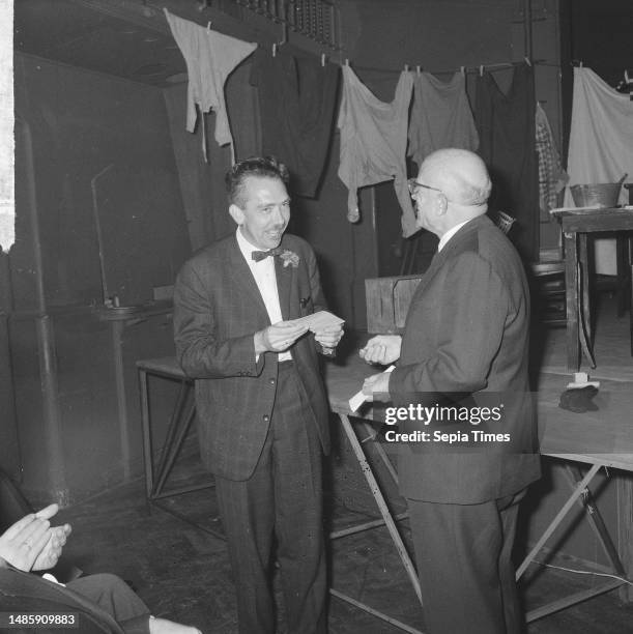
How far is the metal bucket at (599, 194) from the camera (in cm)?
337.3
